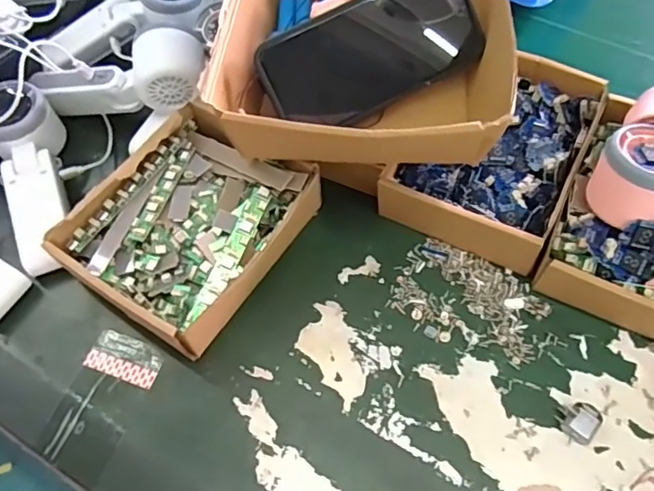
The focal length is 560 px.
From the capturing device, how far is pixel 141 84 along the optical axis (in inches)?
17.97

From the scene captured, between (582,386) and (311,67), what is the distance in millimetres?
296

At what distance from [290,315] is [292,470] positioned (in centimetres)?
10.8

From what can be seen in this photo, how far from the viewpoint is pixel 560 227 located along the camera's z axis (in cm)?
40.9

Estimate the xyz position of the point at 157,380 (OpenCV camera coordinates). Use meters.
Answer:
(-0.120, 0.096, 0.408)

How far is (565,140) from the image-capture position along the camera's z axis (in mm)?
440

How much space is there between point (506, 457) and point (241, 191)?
0.878 ft

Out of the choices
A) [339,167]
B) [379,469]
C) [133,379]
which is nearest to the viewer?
[379,469]

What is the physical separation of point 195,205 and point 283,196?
6.8cm

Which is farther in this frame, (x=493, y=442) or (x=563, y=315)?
(x=563, y=315)

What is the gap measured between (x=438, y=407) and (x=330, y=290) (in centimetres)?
11.5

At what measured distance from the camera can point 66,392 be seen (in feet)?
1.33

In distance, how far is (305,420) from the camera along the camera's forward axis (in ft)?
1.28

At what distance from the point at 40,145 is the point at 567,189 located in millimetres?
425

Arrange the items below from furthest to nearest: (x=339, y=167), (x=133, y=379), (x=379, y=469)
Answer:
(x=339, y=167) > (x=133, y=379) > (x=379, y=469)

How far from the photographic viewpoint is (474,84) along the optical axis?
0.43 meters

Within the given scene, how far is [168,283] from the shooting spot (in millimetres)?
418

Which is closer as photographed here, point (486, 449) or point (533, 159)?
point (486, 449)

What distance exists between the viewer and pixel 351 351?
0.41 metres

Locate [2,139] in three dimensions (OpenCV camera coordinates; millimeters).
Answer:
(-265, -87, 466)

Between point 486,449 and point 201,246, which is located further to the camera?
point 201,246

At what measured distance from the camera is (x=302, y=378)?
403 mm

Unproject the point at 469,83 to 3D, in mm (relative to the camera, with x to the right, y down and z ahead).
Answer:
(112, -128, 438)
